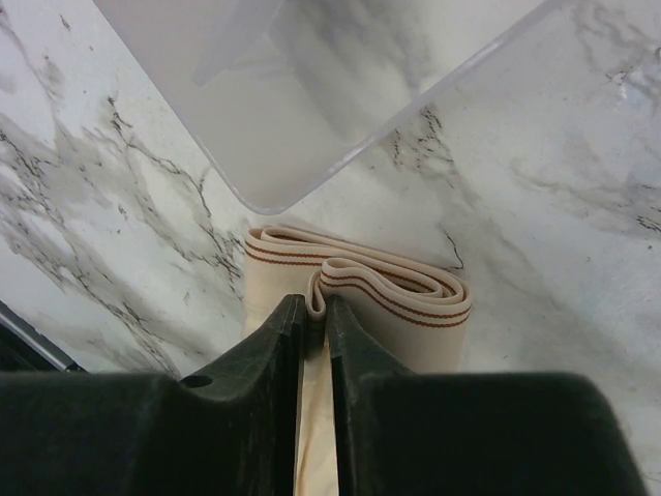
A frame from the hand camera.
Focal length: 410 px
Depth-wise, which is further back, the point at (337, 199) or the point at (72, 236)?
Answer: The point at (72, 236)
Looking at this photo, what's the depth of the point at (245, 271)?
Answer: Around 16.8 cm
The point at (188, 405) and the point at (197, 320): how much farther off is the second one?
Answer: Around 17.4 cm
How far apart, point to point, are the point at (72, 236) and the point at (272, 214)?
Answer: Around 14.3 cm
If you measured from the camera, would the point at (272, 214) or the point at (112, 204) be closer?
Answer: The point at (272, 214)
